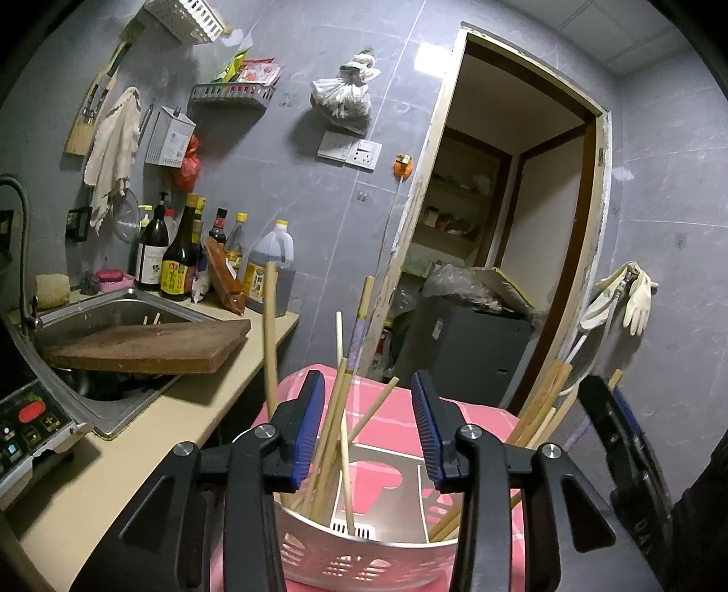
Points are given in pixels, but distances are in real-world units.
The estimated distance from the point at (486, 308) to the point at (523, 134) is 146 centimetres.
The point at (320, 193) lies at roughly 74 centimetres from the camera.
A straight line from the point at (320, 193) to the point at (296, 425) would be 75 centimetres long.
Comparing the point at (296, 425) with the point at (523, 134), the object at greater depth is the point at (523, 134).
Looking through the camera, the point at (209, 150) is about 69 centimetres away.
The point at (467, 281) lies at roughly 132 centimetres from the camera.
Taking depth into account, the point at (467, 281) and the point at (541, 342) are 49 centimetres apart.
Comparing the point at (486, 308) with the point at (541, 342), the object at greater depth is the point at (486, 308).
